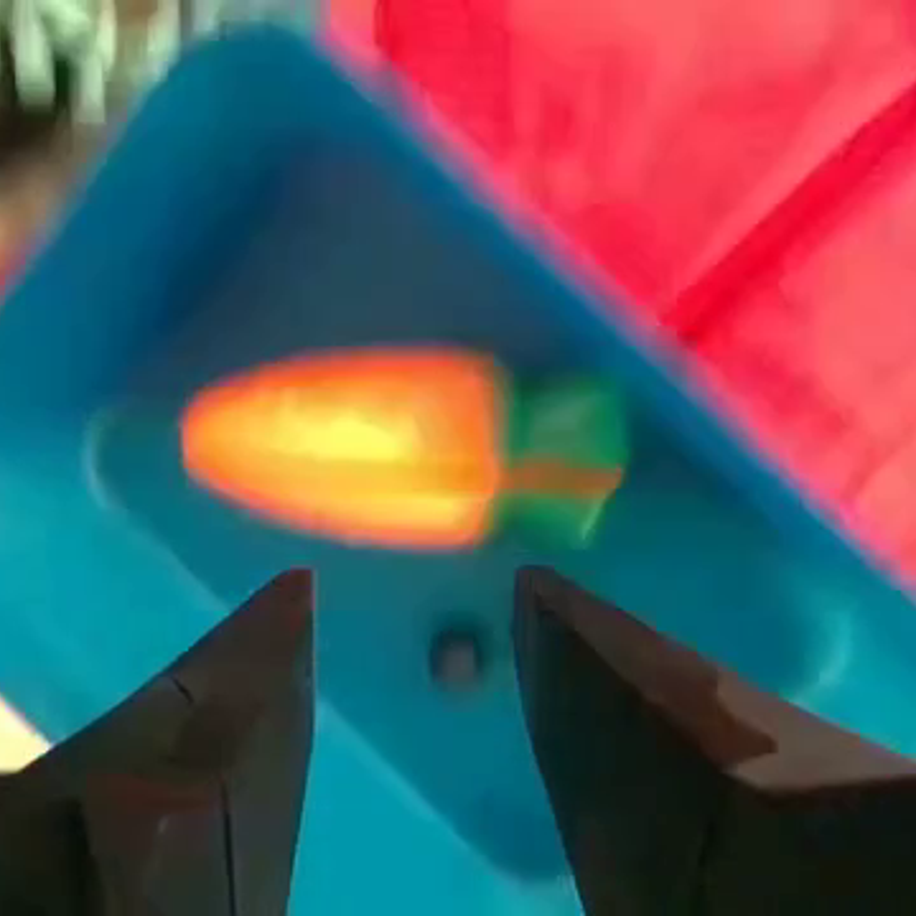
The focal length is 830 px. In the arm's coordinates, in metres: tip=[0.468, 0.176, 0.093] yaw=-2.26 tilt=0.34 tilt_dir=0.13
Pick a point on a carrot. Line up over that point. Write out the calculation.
Carrot: pixel (357, 446)
Spot straight below the gripper: (469, 517)
Error right in the image ≈ -0.022 m
Error up in the image ≈ 0.014 m
Image right, in the arm's axes = (cos(yaw), sin(yaw)) = (cos(-2.26), sin(-2.26)) = (-0.636, -0.772)
Image up, in the arm's axes = (-sin(yaw), cos(yaw)) = (0.772, -0.636)
Move = error right × image right + error up × image up = -0.022 × (-0.636, -0.772) + 0.014 × (0.772, -0.636) = (0.025, 0.008) m
Target = tip + move = (0.468, 0.176) + (0.025, 0.008) = (0.493, 0.184) m
Distance to move = √(0.025² + 0.008²) = 0.026 m
Lined up before moving (within 0.02 m)? 0.026 ≥ 0.02, so no
